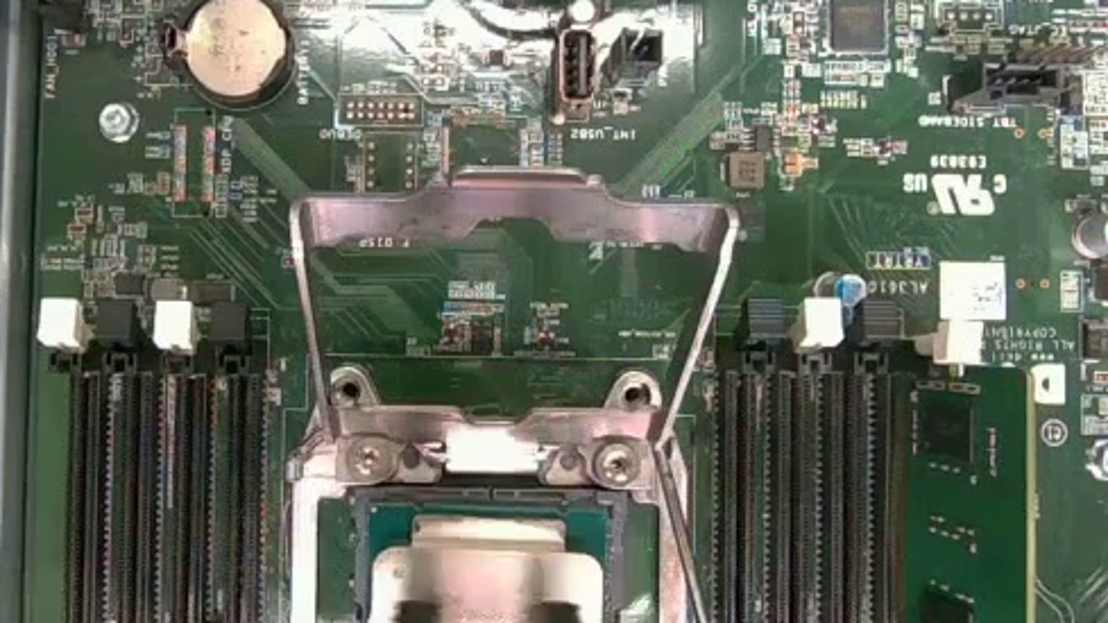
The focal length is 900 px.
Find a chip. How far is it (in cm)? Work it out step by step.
Location: (857, 16)
Endpoints: (828, 23), (887, 23)
Size in pixels = 887 - 828 = 59 px
Physical size ~ 1.2 cm
Depth = focal length * physical size / size in pixels = 900 * 1.2 / 59 = 18.3 cm
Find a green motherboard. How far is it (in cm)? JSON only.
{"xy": [927, 492], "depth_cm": 16.1}
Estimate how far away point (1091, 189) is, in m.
0.18
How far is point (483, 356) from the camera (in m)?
0.17
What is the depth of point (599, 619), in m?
0.16
